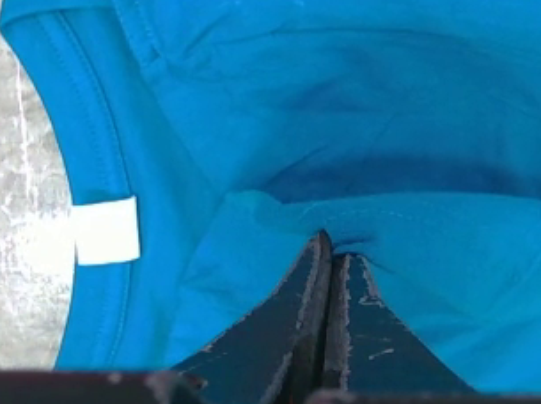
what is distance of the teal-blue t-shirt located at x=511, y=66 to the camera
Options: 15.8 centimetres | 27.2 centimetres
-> 27.2 centimetres
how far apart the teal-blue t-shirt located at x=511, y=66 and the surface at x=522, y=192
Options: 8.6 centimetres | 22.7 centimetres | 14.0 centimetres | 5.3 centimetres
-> 5.3 centimetres
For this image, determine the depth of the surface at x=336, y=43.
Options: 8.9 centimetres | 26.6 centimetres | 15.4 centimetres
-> 26.6 centimetres
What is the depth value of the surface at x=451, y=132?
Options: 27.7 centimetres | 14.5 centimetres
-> 27.7 centimetres
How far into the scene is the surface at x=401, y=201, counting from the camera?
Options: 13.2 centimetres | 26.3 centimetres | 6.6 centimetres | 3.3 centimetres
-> 26.3 centimetres
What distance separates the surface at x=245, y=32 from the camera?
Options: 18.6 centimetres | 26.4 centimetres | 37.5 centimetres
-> 26.4 centimetres
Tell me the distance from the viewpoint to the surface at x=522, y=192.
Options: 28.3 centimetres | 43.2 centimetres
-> 28.3 centimetres
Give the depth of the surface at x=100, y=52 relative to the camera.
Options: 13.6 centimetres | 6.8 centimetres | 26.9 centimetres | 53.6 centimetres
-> 26.9 centimetres
